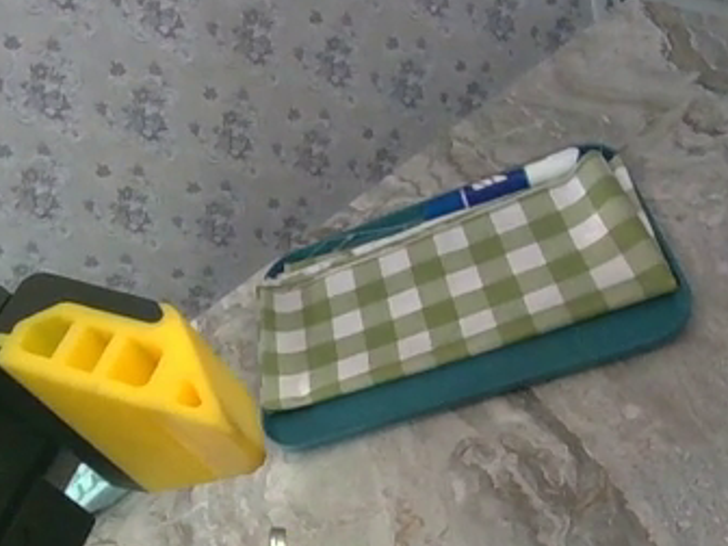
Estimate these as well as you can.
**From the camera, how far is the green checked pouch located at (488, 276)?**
25.1 in.

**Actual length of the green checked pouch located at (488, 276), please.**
12.0 in.

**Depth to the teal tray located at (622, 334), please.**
21.5 in.

